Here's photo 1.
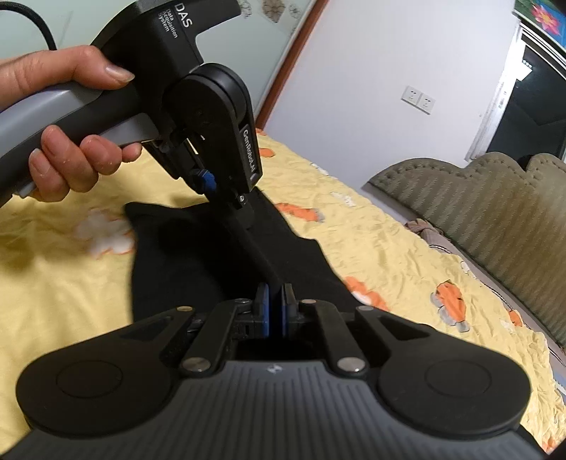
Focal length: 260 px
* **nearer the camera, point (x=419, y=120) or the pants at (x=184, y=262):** pants at (x=184, y=262)
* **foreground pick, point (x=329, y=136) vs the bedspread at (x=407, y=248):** bedspread at (x=407, y=248)
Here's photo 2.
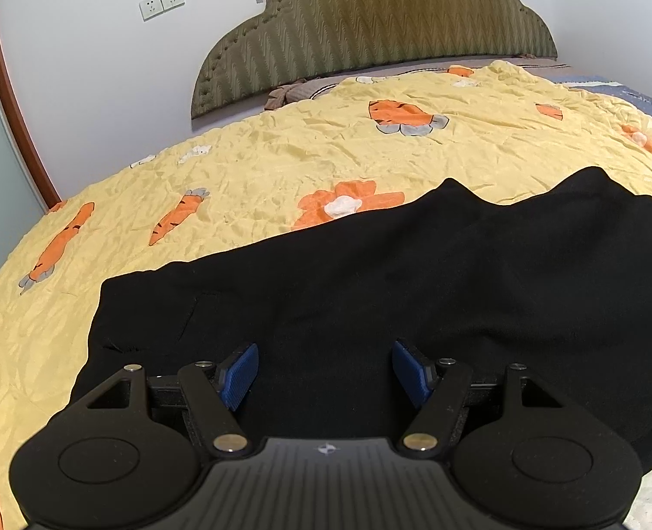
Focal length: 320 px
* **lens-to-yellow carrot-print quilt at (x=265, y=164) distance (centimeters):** 39.7
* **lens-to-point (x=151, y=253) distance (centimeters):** 29.7
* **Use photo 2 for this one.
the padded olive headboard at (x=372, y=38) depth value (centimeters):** 113.2
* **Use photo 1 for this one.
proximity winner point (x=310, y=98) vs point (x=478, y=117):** point (x=478, y=117)
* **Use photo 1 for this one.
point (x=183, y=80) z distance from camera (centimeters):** 11.2
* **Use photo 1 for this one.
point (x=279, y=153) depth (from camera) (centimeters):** 74.3
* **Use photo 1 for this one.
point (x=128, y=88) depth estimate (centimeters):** 12.1
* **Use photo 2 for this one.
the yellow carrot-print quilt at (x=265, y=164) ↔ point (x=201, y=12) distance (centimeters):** 108.3
